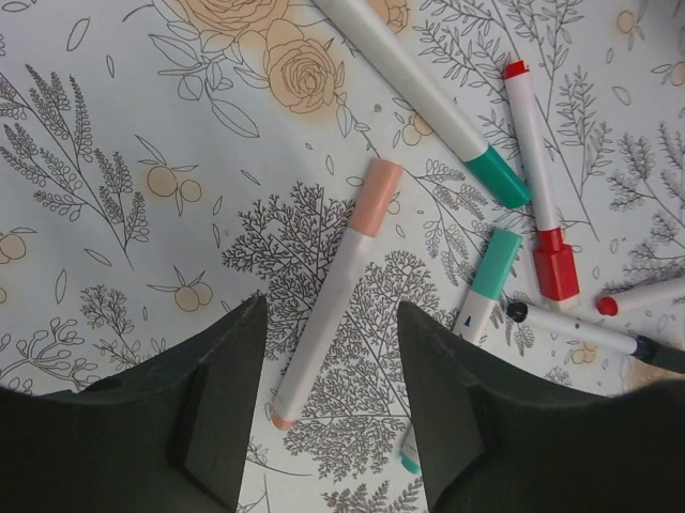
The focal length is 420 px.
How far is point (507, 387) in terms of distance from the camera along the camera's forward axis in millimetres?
75

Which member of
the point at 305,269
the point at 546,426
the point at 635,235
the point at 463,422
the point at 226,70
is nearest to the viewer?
the point at 546,426

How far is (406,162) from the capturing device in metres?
0.17

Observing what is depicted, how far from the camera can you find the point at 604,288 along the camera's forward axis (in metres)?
0.21

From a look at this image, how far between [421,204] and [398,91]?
0.05 metres

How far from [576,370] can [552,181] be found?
0.10 m

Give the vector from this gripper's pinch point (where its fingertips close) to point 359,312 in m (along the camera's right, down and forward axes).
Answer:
(0.012, 0.005, 0.037)

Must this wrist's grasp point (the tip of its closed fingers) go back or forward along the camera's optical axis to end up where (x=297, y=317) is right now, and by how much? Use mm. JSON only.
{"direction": "forward", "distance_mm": 32}

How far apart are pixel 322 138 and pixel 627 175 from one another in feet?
0.47

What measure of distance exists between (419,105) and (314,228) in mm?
64

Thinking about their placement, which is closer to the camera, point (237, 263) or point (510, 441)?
point (510, 441)

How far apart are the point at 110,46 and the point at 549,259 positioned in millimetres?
193

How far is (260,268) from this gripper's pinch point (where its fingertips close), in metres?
0.04

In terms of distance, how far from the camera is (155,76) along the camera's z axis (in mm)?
150

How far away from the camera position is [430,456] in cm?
9.9

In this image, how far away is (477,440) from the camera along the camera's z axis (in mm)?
67

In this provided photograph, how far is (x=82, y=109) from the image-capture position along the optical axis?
14.9 cm

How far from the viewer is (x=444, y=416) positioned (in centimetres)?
8.7

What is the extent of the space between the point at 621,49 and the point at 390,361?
0.557 ft

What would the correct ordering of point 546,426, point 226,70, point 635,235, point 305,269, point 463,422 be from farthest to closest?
point 635,235, point 305,269, point 226,70, point 463,422, point 546,426

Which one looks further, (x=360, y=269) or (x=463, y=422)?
(x=360, y=269)

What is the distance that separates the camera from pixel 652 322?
0.22m

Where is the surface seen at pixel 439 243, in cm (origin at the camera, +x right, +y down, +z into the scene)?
(4.6, -0.8, 18.5)

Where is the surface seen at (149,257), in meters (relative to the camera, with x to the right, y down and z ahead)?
(-0.073, -0.001, 0.165)

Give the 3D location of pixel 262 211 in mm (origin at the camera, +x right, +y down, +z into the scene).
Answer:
(-29, -20, 168)

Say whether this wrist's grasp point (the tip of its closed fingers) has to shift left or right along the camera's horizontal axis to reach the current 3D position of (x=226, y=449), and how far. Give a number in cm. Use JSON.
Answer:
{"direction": "left", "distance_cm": 2.4}

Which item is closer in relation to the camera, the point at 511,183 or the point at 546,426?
the point at 546,426
